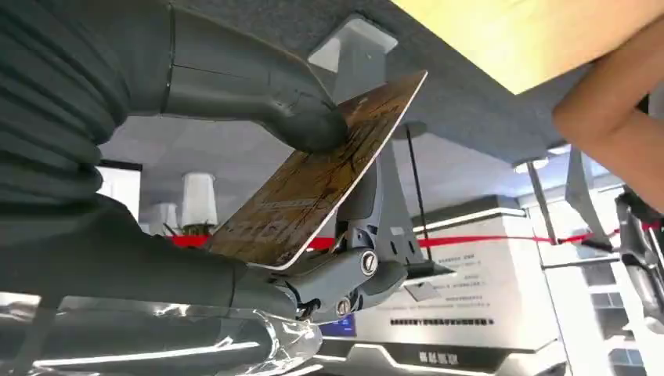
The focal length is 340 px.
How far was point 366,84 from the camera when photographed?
1355 millimetres

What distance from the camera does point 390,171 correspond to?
51.79 inches

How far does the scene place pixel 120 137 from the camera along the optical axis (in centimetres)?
208.2

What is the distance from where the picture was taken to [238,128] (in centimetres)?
215.9

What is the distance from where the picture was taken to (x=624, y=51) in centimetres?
49.2

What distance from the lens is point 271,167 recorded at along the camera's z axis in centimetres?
287.8

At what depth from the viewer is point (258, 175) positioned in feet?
9.94
